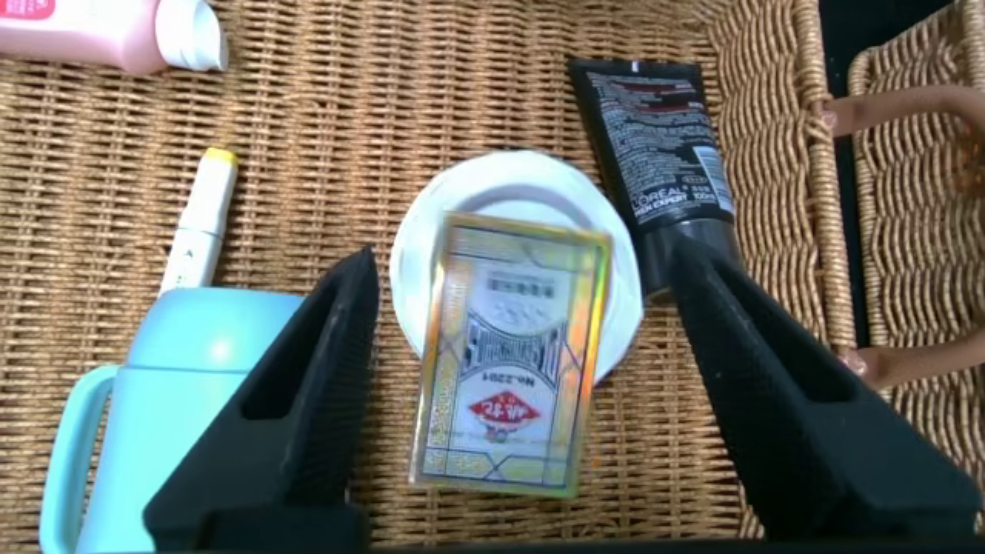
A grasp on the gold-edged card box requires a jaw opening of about 0.062 meters.
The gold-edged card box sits 0.176 meters from the camera.
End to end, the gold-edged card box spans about 0.095 meters.
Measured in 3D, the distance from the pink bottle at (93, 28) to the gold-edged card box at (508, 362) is 0.206 meters.
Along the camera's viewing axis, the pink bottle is 0.192 meters out.
